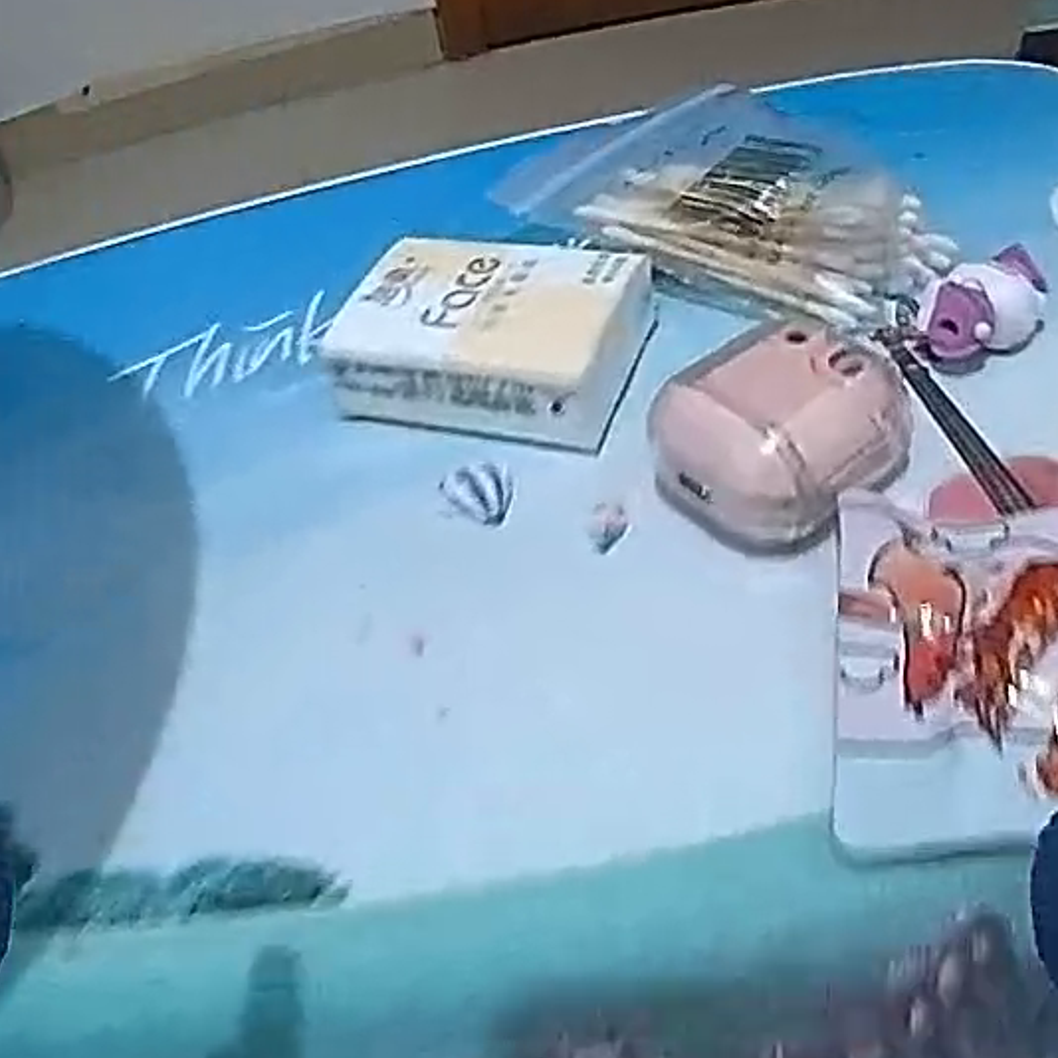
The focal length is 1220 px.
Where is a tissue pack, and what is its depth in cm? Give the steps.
Position in the image: (482, 333)
Edges: (329, 322), (636, 356)
Apparent span = sqrt((636 - 329)**2 + (356 - 322)**2) = 309 px
Physical span ~ 6.9 cm
Depth = focal length * physical span / apparent span = 1220 * 6.9 / 309 = 27.2 cm
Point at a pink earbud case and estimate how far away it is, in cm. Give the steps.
Position in the image: (773, 423)
Edges: (723, 345), (834, 523)
Apparent span = sqrt((834 - 723)**2 + (523 - 345)**2) = 210 px
Physical span ~ 4.0 cm
Depth = focal length * physical span / apparent span = 1220 * 4.0 / 210 = 23.2 cm
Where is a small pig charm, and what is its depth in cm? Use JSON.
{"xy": [991, 306], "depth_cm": 25.5}
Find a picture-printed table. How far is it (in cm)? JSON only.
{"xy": [440, 890], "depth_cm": 18.9}
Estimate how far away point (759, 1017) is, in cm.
16.4
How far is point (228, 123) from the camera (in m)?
1.596
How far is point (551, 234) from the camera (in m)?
0.316
